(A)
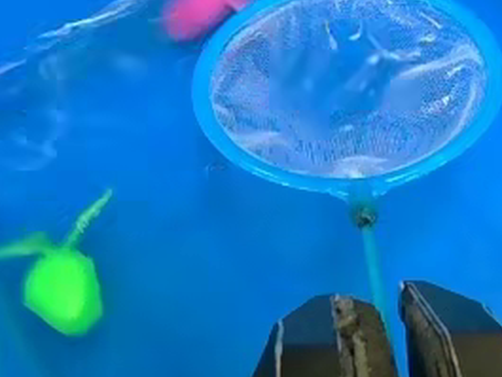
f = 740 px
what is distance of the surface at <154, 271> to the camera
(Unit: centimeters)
From the viewpoint of this photo, the surface at <154, 271> is 18.4 centimeters away.
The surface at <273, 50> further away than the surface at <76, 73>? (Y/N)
N
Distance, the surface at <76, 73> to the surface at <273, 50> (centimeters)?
The real-world distance between the surface at <76, 73> and the surface at <273, 50> is approximately 6.9 centimeters.
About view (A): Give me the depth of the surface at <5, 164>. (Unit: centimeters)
The distance between the lens and the surface at <5, 164> is 21.5 centimeters.
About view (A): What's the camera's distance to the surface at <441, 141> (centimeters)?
From the lens, the surface at <441, 141> is about 16.3 centimeters away.
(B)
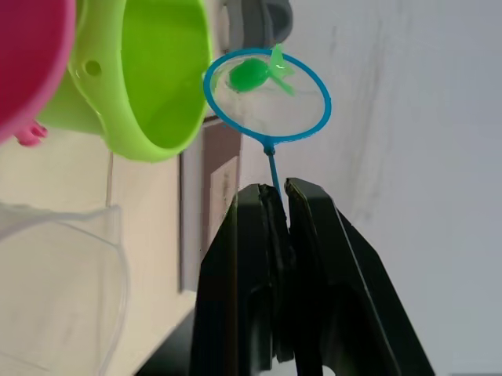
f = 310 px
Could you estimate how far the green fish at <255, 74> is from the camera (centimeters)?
The range from the camera to the green fish at <255, 74> is 17.3 centimeters.
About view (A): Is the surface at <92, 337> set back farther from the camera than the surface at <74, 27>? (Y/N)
N
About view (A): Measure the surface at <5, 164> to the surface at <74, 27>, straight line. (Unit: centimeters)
The Euclidean distance from the surface at <5, 164> to the surface at <74, 27> measures 4.4 centimeters.
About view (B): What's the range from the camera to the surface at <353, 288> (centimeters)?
The camera sees the surface at <353, 288> at a depth of 5.6 centimeters.
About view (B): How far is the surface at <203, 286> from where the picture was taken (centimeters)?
The scene depth at the surface at <203, 286> is 6.1 centimeters.
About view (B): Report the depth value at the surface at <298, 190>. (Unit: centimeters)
From the lens, the surface at <298, 190> is about 7.7 centimeters away.
